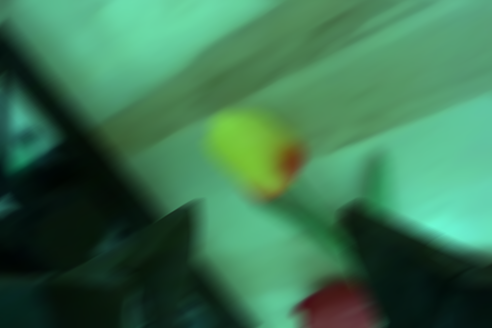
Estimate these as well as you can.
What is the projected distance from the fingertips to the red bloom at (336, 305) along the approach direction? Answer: 46 mm more.
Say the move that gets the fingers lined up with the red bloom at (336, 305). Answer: 47 mm right and 88 mm down should do it.
